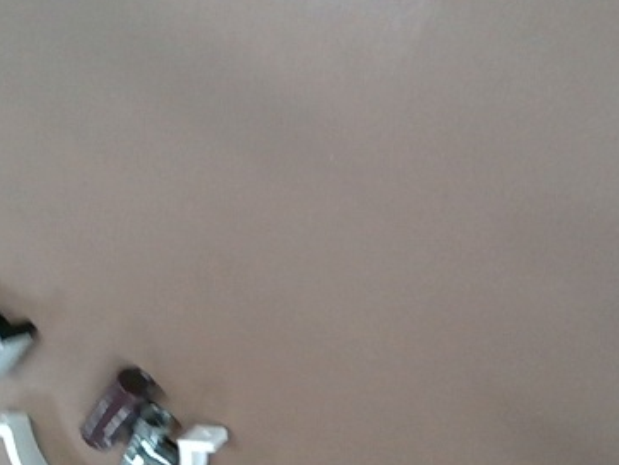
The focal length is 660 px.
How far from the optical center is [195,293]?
0.454 m

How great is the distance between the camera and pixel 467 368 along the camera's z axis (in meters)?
0.406

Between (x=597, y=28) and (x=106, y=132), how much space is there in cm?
30.6

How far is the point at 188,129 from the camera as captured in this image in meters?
0.433

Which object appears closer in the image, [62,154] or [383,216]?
[383,216]

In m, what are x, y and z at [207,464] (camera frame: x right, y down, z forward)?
(-0.075, 0.170, 0.477)

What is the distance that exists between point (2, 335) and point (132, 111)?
19.2 cm

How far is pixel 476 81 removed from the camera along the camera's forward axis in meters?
0.375

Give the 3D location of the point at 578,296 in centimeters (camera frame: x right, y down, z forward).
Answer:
(15.7, 3.7, 37.9)

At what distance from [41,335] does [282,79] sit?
26.9cm

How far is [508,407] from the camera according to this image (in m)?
0.403

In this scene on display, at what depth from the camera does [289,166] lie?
0.417 m

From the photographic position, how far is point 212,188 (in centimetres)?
43.6

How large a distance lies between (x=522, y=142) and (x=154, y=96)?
23.0cm

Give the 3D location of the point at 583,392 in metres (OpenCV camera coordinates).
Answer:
(0.166, 0.096, 0.388)

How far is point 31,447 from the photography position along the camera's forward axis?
517mm

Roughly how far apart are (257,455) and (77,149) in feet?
0.808

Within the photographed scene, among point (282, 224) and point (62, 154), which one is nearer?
point (282, 224)

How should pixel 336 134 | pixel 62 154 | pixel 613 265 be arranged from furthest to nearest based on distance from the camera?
pixel 62 154, pixel 336 134, pixel 613 265

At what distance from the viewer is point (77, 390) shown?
501mm

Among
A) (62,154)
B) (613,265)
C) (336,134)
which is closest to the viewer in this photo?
(613,265)

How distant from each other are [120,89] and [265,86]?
0.330 ft

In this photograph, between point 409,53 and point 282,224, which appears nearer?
point 409,53
